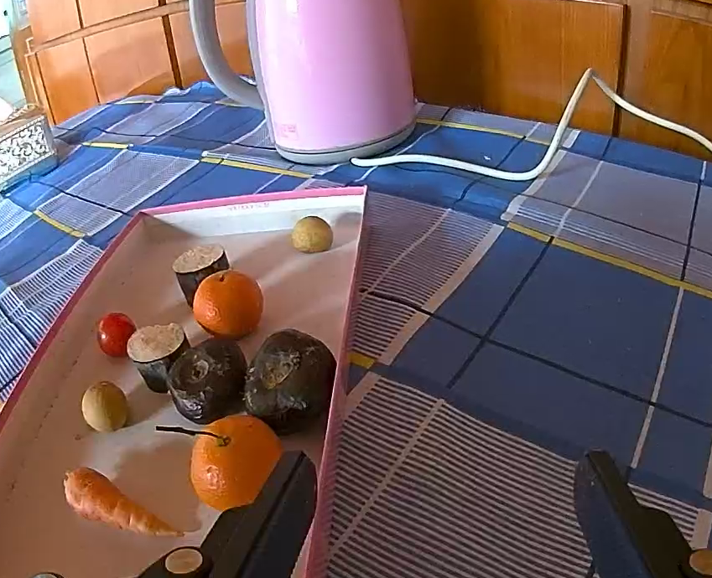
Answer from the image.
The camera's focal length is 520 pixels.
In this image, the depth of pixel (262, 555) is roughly 7.9 centimeters.
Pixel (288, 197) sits 35.8 centimeters from the camera.
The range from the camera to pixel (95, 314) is 31.2 centimeters.
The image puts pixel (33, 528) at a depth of 19.6 centimeters.
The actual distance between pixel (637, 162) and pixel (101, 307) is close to 44.7 centimeters.
